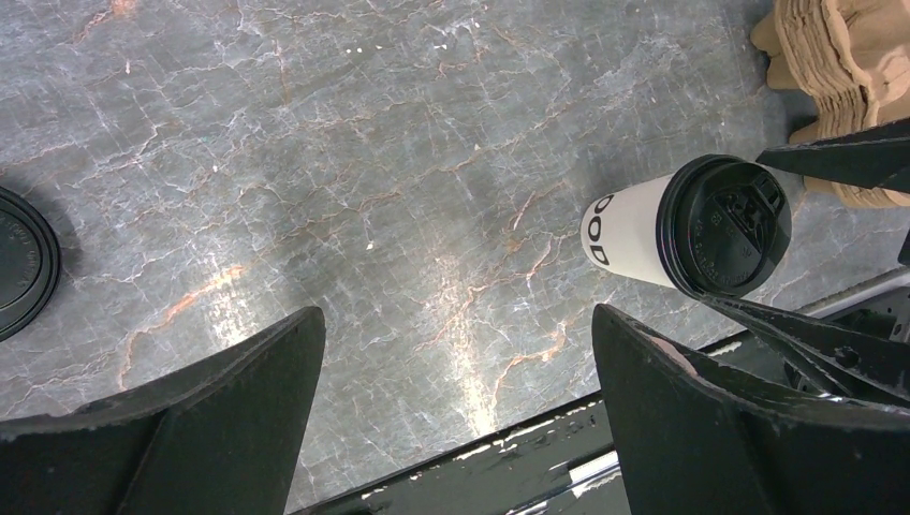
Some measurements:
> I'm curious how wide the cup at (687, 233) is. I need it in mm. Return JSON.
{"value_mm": 75}
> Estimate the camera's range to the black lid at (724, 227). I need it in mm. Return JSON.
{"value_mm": 264}
